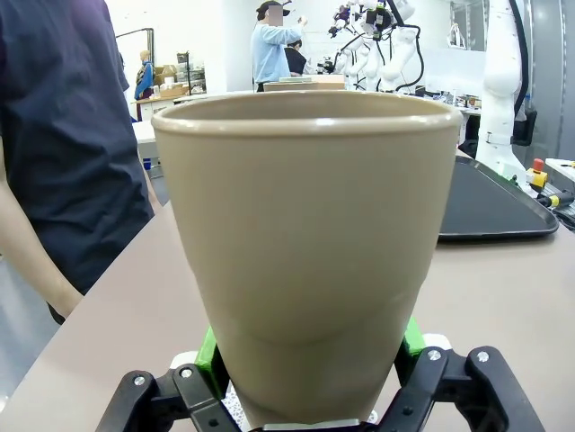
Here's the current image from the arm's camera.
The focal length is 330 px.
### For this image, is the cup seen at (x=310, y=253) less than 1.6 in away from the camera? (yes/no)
no

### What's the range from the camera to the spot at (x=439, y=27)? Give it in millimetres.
4736 mm

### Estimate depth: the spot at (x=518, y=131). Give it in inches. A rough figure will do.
100 in

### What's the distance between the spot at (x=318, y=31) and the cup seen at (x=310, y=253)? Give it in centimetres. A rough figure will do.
582 cm

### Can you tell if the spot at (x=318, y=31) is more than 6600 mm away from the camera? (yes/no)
no

